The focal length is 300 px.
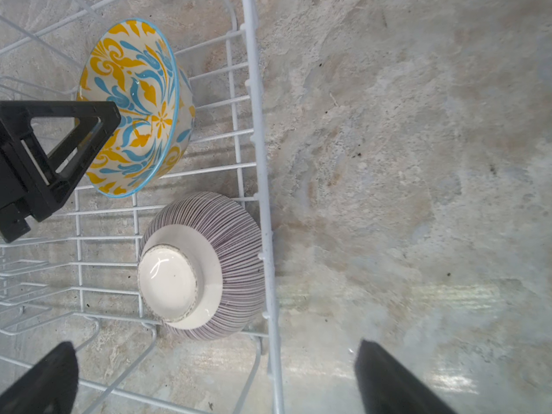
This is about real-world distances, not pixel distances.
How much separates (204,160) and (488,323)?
0.766ft

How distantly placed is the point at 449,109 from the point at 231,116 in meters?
0.16

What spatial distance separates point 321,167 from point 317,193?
0.064 feet

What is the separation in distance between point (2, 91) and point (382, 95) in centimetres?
48.0

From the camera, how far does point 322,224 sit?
0.815 ft

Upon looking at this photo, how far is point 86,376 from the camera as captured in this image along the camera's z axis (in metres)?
0.32

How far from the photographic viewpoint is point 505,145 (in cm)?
21.8

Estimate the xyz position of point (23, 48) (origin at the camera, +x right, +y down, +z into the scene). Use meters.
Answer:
(-0.341, -0.203, 0.333)

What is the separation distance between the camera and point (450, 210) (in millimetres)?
228

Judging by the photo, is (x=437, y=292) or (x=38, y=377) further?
(x=437, y=292)

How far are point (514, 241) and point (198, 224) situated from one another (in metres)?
0.20

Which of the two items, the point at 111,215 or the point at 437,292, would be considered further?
the point at 111,215

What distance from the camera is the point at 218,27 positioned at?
263mm

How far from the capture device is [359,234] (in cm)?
24.2

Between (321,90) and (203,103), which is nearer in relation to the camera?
(321,90)

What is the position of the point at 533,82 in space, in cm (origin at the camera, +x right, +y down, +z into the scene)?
(15.3, -7.3, 21.3)

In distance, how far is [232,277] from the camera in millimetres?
205

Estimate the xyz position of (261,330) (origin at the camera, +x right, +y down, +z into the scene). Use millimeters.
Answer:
(-16, 99, 265)

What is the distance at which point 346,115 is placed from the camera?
0.787ft

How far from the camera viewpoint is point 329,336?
252 millimetres

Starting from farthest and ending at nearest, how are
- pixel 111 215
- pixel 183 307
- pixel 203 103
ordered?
pixel 111 215 > pixel 203 103 > pixel 183 307

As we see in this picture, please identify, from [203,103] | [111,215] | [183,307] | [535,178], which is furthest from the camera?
[111,215]

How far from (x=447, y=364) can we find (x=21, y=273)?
0.47 meters
